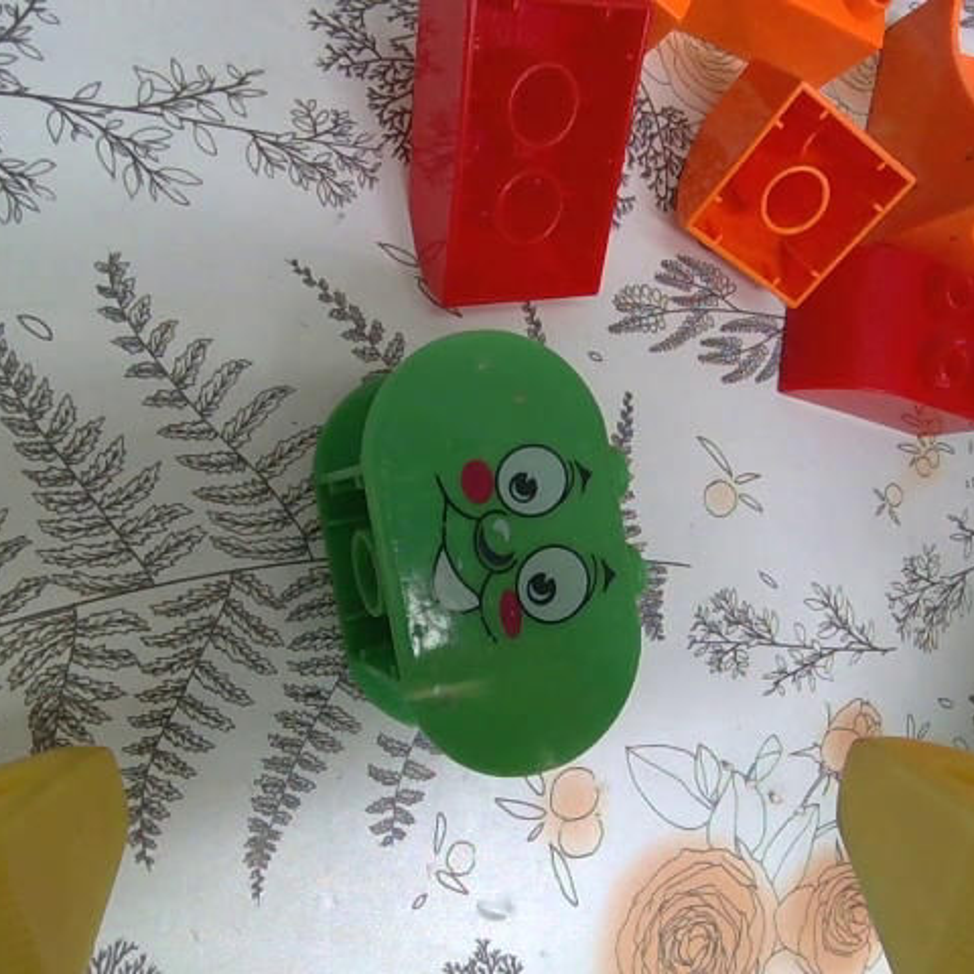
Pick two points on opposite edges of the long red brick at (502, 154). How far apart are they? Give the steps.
Real size ≈ 3.6 cm
Edge pixels: (410, 154), (623, 154)
Size in the image = 623 - 410 = 213 px
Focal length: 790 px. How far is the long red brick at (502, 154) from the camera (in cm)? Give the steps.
Distance = focal length × real size / size in the image = 790 × 3.6 / 213 = 13.4 cm
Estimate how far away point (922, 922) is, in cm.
7.9
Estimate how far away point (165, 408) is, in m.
0.124
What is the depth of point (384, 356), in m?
0.139
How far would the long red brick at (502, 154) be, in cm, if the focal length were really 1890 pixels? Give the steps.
Distance = focal length × real size / size in the image = 1890 × 3.6 / 213 = 31.9 cm
